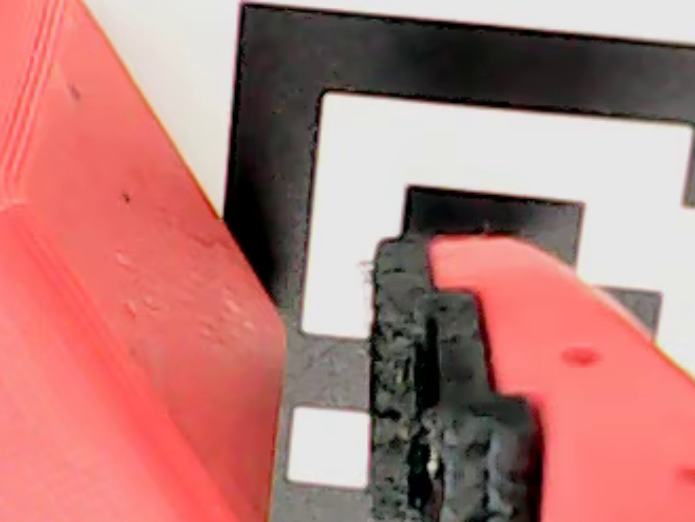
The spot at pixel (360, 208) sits 3.2 inches from the camera.
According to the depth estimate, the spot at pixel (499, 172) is 3.2 inches from the camera.
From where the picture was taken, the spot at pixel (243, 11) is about 3.1 inches away.
